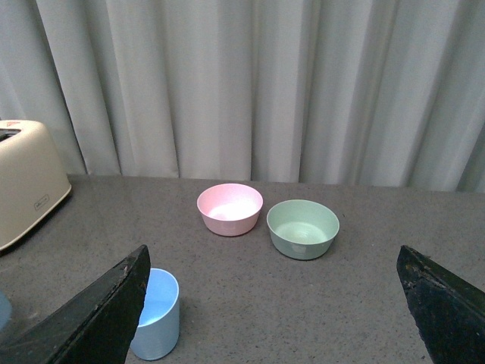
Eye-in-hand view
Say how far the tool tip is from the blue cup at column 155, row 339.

About 0.281 metres.

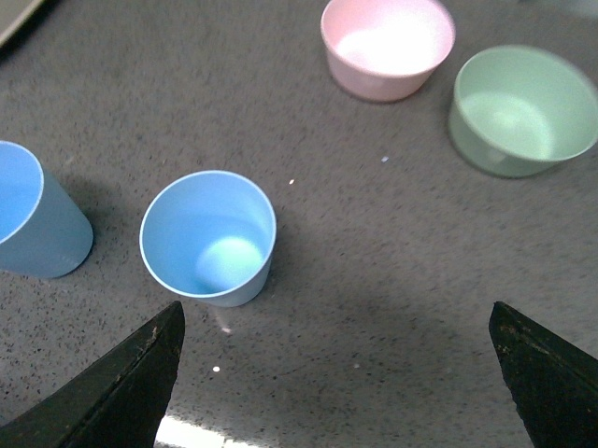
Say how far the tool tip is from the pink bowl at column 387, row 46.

About 0.359 metres.

